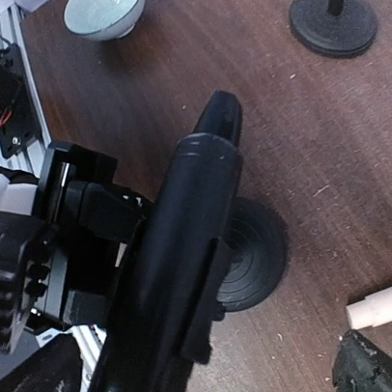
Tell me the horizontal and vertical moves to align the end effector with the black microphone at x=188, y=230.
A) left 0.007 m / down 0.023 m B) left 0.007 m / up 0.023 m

B) left 0.007 m / up 0.023 m

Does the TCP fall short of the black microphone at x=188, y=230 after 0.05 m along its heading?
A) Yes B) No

B) No

